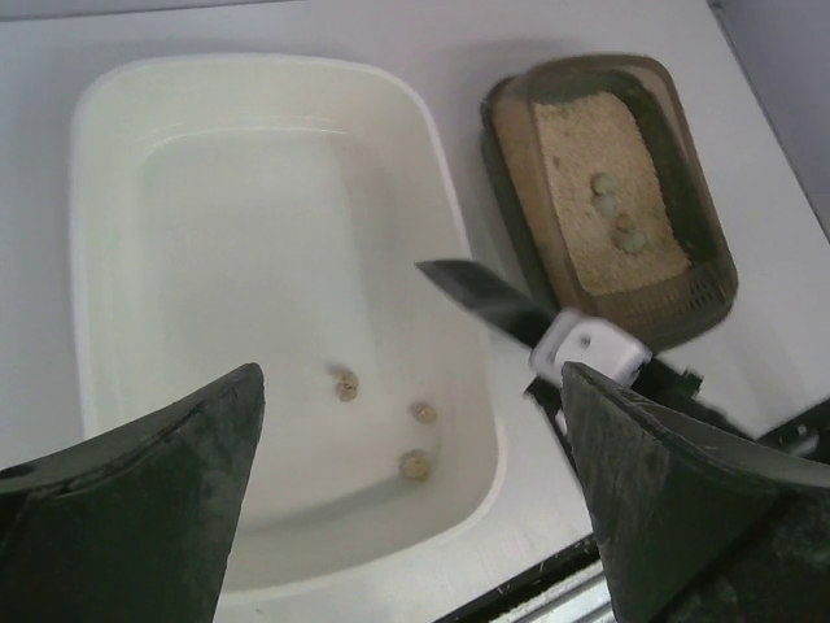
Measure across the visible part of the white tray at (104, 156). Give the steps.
Real span ≈ 49.2 cm
Edges: (239, 56), (313, 578)
Span in pixels = √((313 − 239)² + (578 − 56)²) = 527 px
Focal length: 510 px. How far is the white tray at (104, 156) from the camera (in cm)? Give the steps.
Distance from the camera = focal length × real span / span in pixels = 510 × 49.2 / 527 = 47.6 cm
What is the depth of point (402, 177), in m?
0.568
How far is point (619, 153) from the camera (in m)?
0.666
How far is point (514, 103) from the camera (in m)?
0.543
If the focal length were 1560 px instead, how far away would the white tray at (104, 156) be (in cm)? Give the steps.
Distance from the camera = focal length × real span / span in pixels = 1560 × 49.2 / 527 = 145.6 cm
